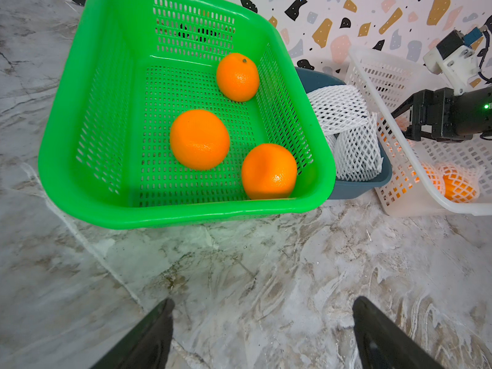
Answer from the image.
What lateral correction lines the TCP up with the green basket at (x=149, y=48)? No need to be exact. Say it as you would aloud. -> Left by nineteen centimetres
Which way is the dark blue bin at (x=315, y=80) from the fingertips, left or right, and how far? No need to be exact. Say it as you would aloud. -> Right by ten centimetres
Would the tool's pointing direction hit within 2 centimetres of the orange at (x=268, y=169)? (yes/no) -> Yes
